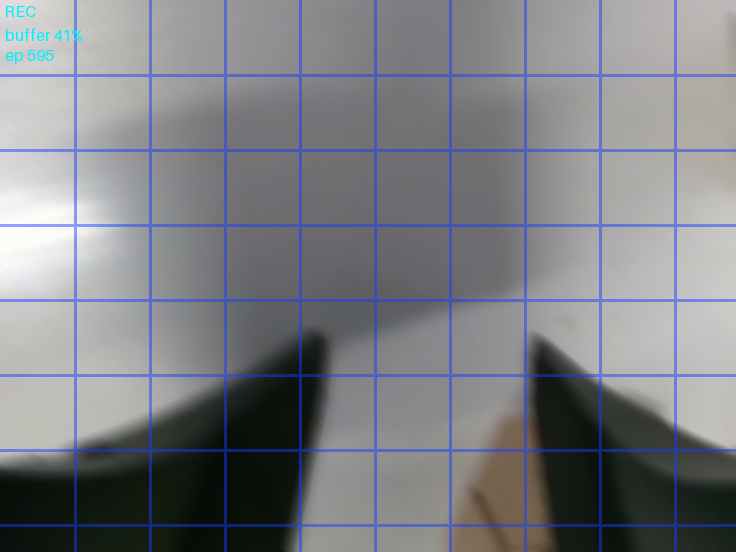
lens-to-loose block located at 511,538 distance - 18.5 centimeters.
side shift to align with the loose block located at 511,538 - 2.8 centimeters right.
